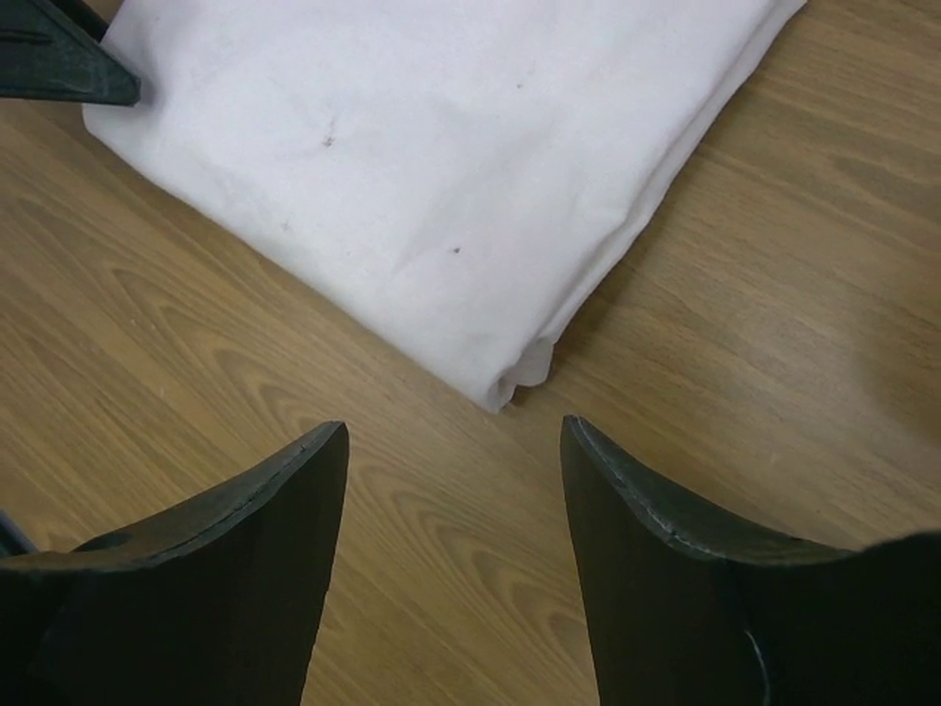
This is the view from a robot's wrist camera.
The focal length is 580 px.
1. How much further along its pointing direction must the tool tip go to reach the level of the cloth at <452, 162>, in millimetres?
It's 122 mm.
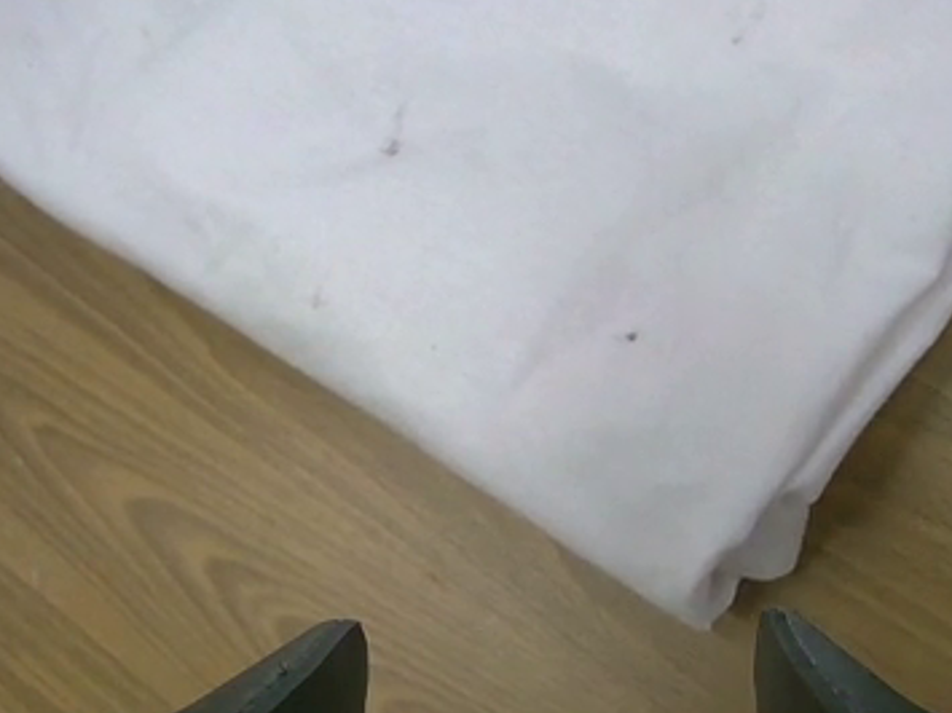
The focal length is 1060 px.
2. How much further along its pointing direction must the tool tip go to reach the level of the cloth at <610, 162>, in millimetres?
It's 125 mm.
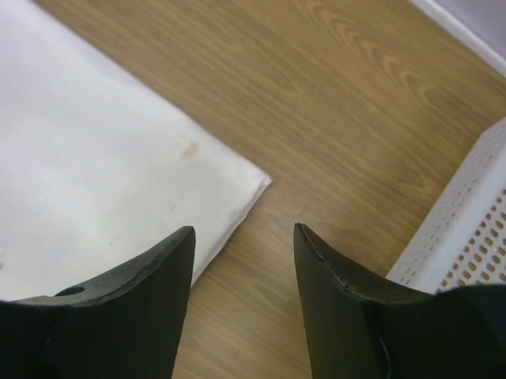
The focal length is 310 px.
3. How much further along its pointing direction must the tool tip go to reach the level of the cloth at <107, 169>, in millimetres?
It's 97 mm.
